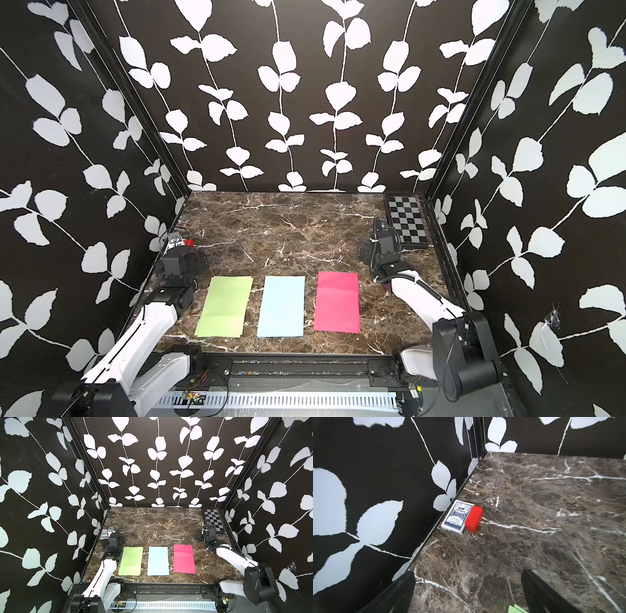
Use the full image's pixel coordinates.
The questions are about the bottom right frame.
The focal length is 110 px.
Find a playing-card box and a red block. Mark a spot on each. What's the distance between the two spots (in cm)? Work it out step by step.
Playing-card box: at (457, 517), depth: about 30.4 cm
Red block: at (474, 518), depth: about 27.9 cm
Gap across the image: about 4.6 cm
Depth gap = 30.4 - 27.9 = 2.5 cm
Distance = sqrt(gap across the image^2 + depth gap^2) = sqrt(4.6^2 + 2.5^2) = 5.2 cm
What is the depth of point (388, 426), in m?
0.22
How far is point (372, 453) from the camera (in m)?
0.21
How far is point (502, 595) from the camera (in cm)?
20.5
